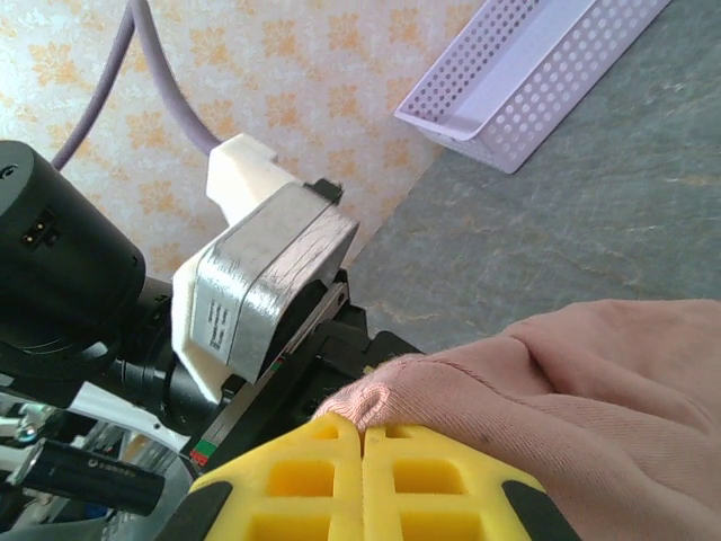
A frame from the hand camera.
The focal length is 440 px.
> Which is the far one, the spot at <141, 126> or the spot at <496, 46>?
the spot at <496, 46>
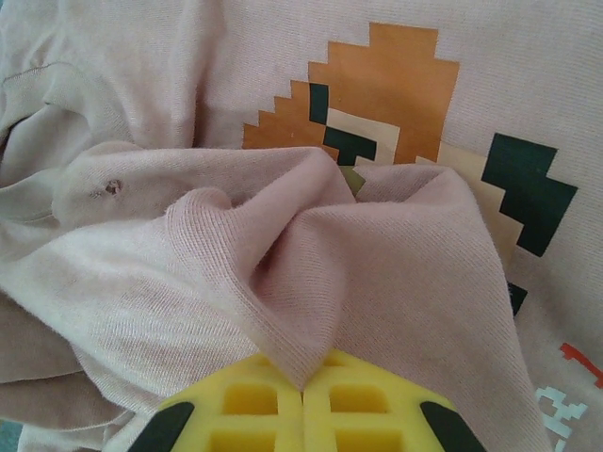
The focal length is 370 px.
> Which is the far one, the spot at <333, 397> or the spot at <80, 244>?
the spot at <80, 244>
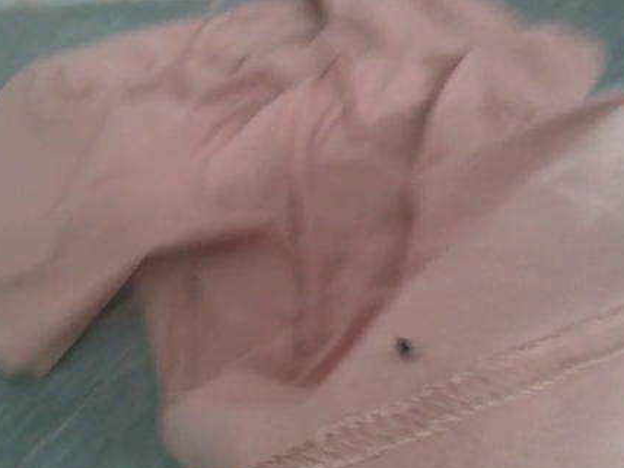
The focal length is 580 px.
> Which is the far one, the spot at <500, 29> or the spot at <83, 452>?
the spot at <500, 29>
